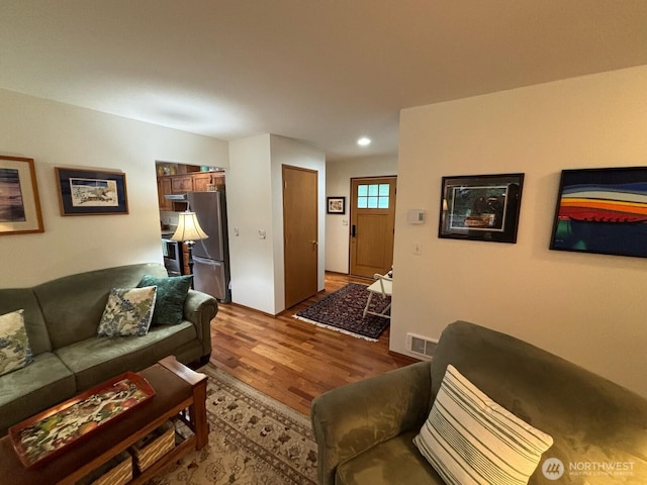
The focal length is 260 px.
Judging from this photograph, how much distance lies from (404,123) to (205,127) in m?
2.12

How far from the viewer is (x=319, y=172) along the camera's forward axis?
409 cm

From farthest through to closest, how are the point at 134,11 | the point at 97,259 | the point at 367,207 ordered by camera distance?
1. the point at 367,207
2. the point at 97,259
3. the point at 134,11

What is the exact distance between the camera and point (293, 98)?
202 cm

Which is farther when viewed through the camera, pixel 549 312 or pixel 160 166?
pixel 160 166

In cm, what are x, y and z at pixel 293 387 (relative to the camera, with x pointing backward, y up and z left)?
(-215, -122, 25)

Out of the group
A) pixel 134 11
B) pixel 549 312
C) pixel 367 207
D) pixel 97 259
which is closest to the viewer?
pixel 134 11

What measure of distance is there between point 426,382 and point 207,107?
260 cm

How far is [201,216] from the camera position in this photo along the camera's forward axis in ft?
12.4

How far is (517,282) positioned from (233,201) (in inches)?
130

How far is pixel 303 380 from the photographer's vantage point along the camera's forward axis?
2.24m

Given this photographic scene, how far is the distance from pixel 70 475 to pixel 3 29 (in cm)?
205

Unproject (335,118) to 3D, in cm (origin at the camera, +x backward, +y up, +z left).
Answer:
(-251, 122, -11)

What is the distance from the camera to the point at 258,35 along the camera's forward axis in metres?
1.27

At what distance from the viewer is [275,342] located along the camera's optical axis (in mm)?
2844

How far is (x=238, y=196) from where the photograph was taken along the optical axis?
11.5 ft

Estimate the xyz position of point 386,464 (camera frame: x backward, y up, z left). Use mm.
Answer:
(-1071, -932, -265)

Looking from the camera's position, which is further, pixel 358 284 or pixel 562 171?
pixel 358 284

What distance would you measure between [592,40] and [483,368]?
1709mm

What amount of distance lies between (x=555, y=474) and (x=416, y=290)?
155 cm

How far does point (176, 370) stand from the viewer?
1.69 meters

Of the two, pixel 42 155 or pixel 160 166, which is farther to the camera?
pixel 160 166

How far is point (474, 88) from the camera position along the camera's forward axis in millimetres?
1846
